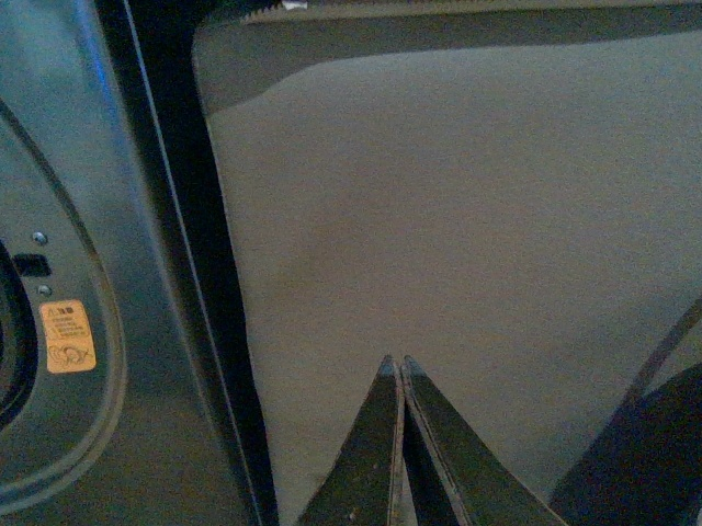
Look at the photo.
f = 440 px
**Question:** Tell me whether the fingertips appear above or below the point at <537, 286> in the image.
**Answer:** below

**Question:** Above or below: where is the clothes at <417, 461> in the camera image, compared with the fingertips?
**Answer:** below

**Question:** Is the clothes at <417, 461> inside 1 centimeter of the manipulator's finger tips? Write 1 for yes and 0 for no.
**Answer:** 0

